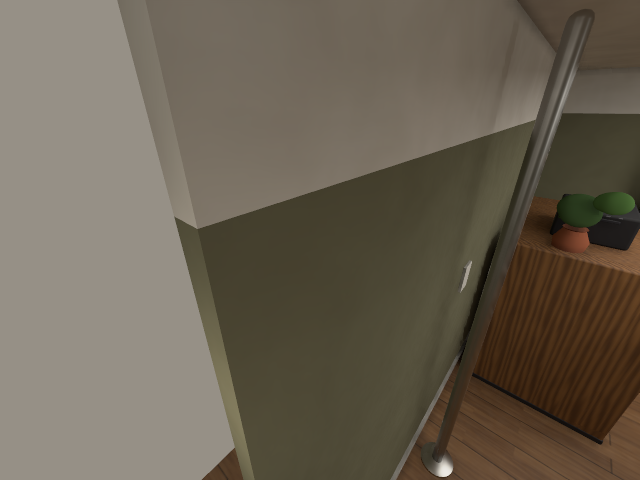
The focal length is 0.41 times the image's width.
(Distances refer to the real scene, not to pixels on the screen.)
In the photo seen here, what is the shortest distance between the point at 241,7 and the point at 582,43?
115.2 centimetres

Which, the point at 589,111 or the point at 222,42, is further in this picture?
the point at 589,111

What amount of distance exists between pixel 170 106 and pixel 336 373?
662mm

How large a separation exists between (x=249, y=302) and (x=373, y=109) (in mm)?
388

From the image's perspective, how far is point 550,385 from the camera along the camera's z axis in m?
2.177

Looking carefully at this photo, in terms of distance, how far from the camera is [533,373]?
7.325 feet

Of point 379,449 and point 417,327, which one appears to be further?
point 379,449

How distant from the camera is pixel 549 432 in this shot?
2.167m

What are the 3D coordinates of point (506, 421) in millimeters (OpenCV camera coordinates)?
(1526, 1486, 2245)

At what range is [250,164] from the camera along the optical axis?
33.0 cm

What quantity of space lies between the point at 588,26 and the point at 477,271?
1610 mm

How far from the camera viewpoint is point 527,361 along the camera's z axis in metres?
2.232

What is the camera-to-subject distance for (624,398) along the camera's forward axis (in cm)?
188.4

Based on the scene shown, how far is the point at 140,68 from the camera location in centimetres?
26.2

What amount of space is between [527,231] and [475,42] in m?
1.937

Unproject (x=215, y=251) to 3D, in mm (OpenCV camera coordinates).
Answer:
(-125, 14, 329)

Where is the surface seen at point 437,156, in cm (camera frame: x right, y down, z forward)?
(33.7, -23.9, 78.6)

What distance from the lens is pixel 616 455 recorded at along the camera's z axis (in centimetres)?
202.1

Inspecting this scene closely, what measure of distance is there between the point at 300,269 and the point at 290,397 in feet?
0.944

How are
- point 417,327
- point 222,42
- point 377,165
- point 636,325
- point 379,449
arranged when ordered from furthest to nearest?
1. point 636,325
2. point 379,449
3. point 417,327
4. point 377,165
5. point 222,42

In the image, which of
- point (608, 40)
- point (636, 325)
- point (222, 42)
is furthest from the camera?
point (636, 325)

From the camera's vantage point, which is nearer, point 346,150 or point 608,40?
point 346,150

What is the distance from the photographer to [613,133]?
9.953ft
